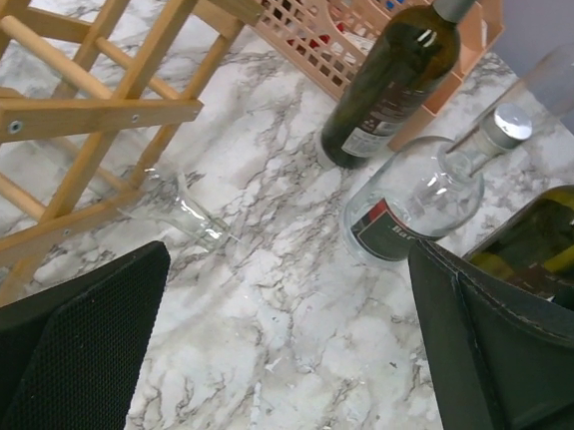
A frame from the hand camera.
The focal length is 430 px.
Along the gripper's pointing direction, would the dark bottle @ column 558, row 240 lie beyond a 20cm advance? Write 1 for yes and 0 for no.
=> 0
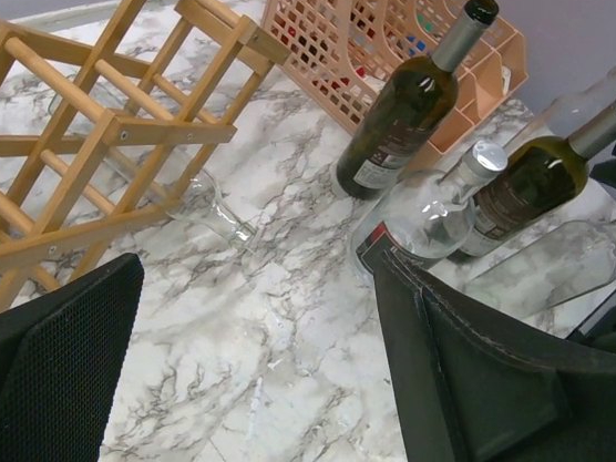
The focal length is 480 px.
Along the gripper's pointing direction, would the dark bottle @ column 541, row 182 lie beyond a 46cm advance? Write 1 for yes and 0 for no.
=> 0
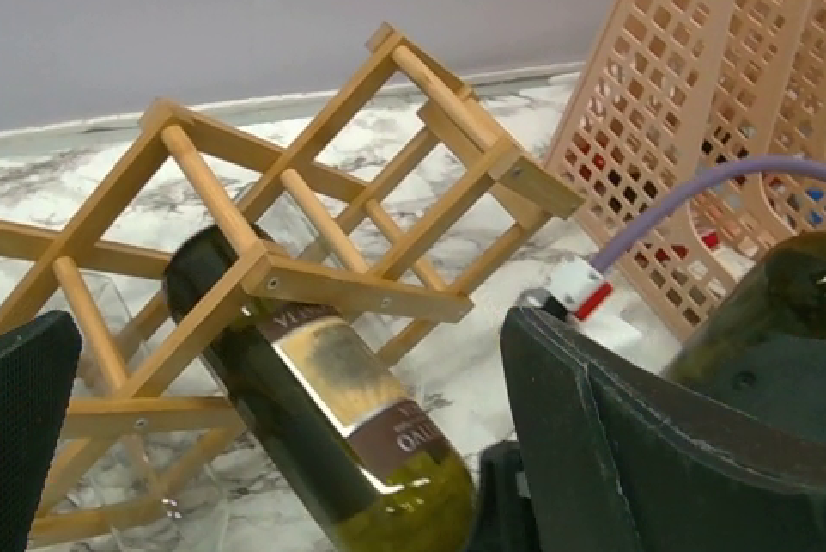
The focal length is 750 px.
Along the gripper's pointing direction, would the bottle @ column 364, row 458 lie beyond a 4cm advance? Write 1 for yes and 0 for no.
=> 1
